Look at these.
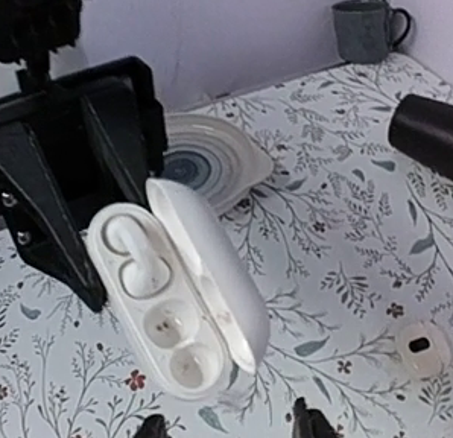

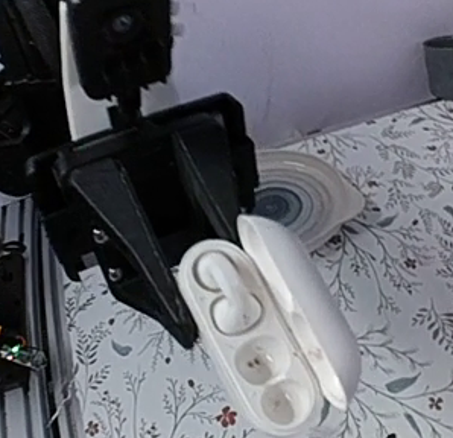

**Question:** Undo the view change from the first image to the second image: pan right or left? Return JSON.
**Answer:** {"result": "right"}

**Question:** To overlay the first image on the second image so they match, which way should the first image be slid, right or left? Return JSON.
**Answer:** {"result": "right"}

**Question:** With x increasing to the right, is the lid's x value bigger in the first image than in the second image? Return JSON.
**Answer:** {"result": "no"}

